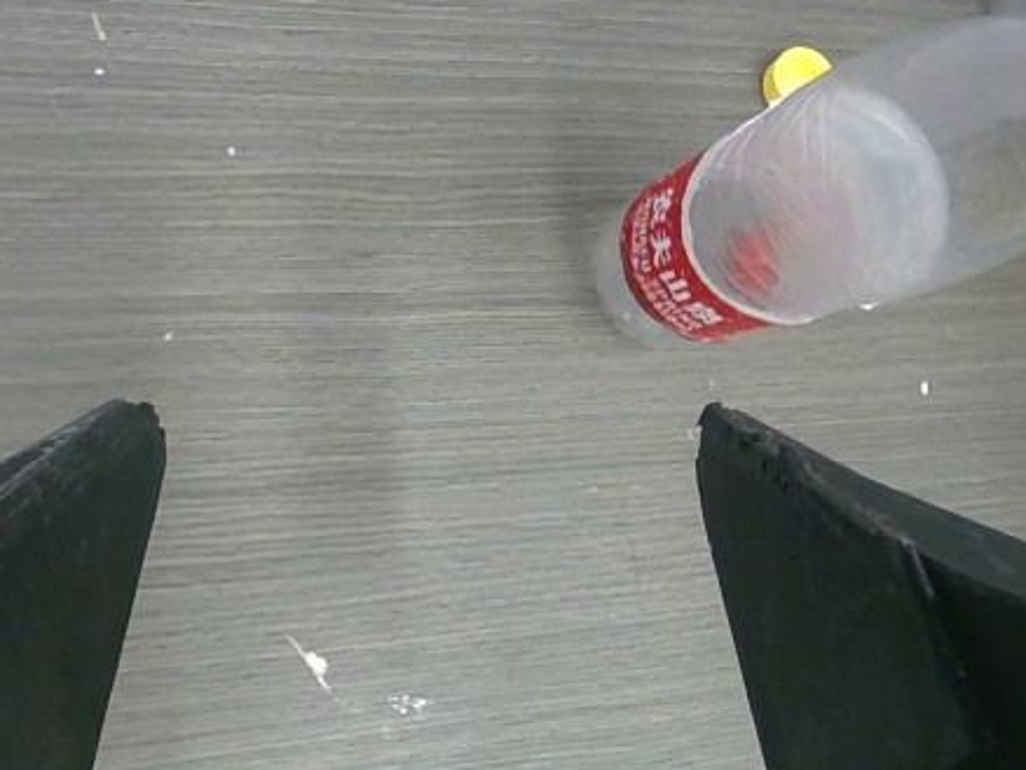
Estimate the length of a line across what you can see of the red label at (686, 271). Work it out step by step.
Actual size ≈ 5.7 cm
Opposite edges: (651, 184), (714, 341)
Size in pixels = √((714 - 651)² + (341 - 184)²) = 169 px
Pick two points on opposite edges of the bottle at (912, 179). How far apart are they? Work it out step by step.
Actual size ≈ 5.7 cm
Opposite edges: (874, 51), (944, 284)
Size in pixels = √((944 - 874)² + (284 - 51)²) = 243 px
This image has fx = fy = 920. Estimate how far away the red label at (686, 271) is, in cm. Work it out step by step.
Distance = focal length × actual size / size in pixels = 920 × 5.7 / 169 = 31.0 cm
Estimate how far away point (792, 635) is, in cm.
11.0
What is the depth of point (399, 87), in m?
0.363
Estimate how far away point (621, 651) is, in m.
0.346
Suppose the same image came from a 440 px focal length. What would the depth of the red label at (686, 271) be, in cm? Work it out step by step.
Distance = focal length × actual size / size in pixels = 440 × 5.7 / 169 = 14.8 cm
